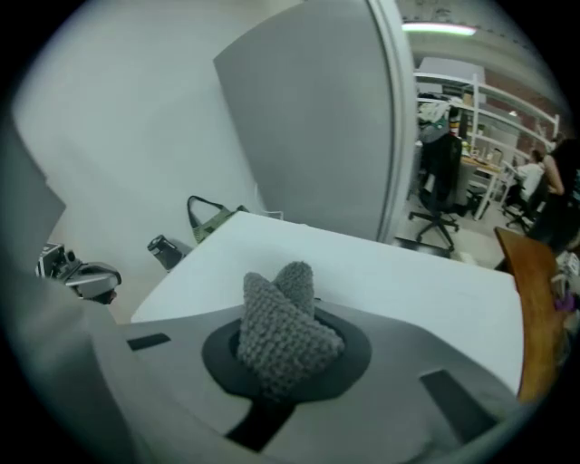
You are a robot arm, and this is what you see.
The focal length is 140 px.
The surface at (355, 132) is how far from the camera? Reply in plain English. Close to 0.297 metres.
Using depth, how far is the surface at (178, 234) from the surface at (273, 130)? Reply in plain English. That's roughly 0.519 metres.
Find the distance between the surface at (361, 180) and the camera. Reply in plain English. Looks like 0.382 metres.
Could you figure out which of the surface at (273, 130) and the surface at (350, 224) is farther away? Reply in plain English. That would be the surface at (350, 224).
